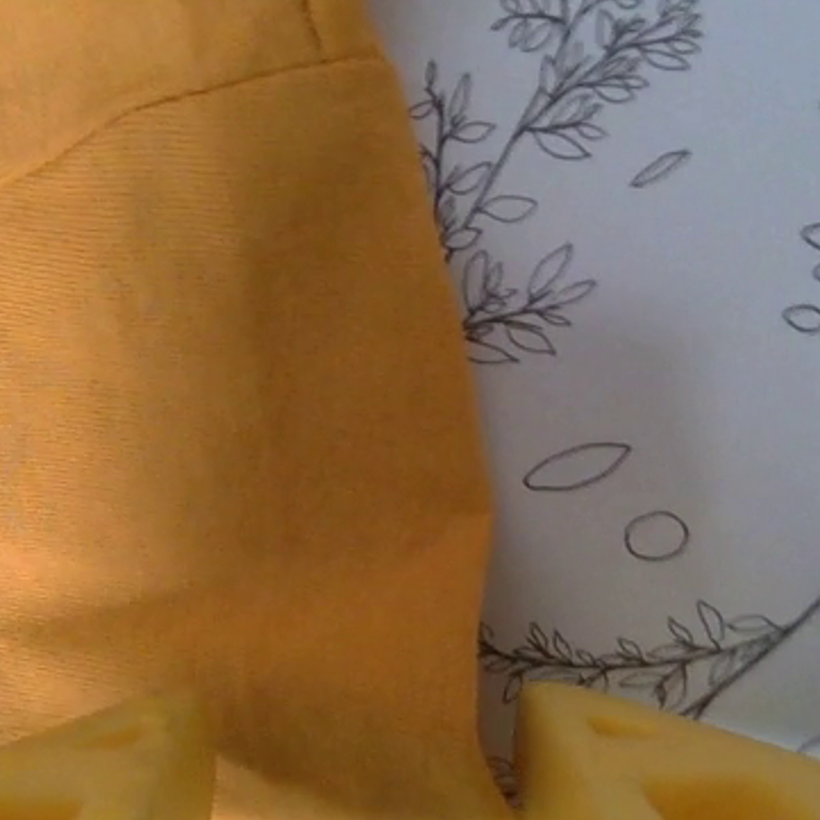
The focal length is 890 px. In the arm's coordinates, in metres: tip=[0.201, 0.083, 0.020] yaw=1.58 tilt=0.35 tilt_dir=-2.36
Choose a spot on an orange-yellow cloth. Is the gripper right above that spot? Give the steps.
Orange-yellow cloth: pixel (46, 400)
Going straight down, the gripper lands at: (374, 704)
Gap right in the picture ≈ -0.039 m
Gap up in the picture ≈ 0.032 m
Picture right, in the arm's axes = (cos(yaw), sin(yaw)) = (cos(1.58), sin(1.58)) = (-0.009, 1.000)
Picture up, in the arm's axes = (-sin(yaw), cos(yaw)) = (-1.000, -0.009)
Move = gap right × picture right + gap up × picture up = -0.039 × (-0.009, 1.000) + 0.032 × (-1.000, -0.009) = (-0.032, -0.039) m
Target = tip + move = (0.201, 0.083) + (-0.032, -0.039) = (0.169, 0.044) m
Length of the move = √((-0.032)² + (-0.039)²) = 0.050 m
Lined up (within 0.02 m)? 0.050 ≥ 0.02, so no
